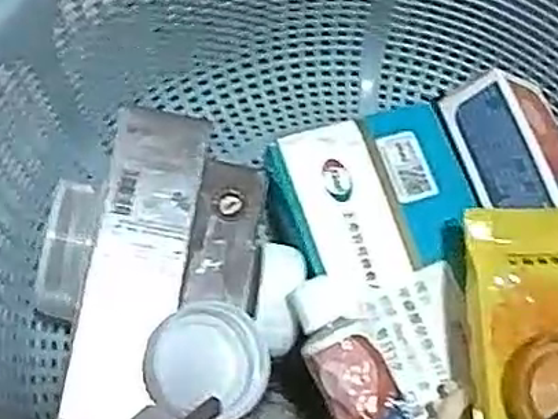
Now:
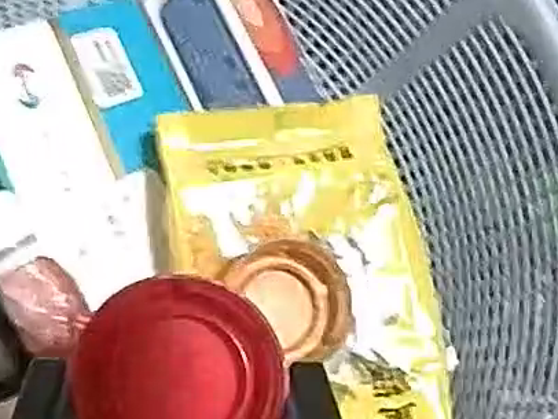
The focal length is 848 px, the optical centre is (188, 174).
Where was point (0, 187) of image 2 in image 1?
[312, 271]
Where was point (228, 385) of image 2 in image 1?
moved
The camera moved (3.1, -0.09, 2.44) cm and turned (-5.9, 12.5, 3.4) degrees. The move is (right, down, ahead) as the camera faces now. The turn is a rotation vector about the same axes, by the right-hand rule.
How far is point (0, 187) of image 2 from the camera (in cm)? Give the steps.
In image 1: (312, 271)
Lens distortion: small
Corrected for the turn = (312, 271) rotated by (5.9, -12.5, -3.4) degrees = (129, 181)
Shift in x = 129 - 0 = 129 px
Pixels from centre = 129 - 188 = -59 px
Depth = (focal length * move right - pixels from centre * move ahead) / shift = (848 * 3.1 - (-59) * 2.44) / 129 = (2628.8 - (-143.96)) / 129 = 2772.76 / 129 = 21.5 cm
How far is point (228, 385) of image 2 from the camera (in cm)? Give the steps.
In image 1: it moved, so can't triangulate
Depth by eye ≈ 11.2 cm
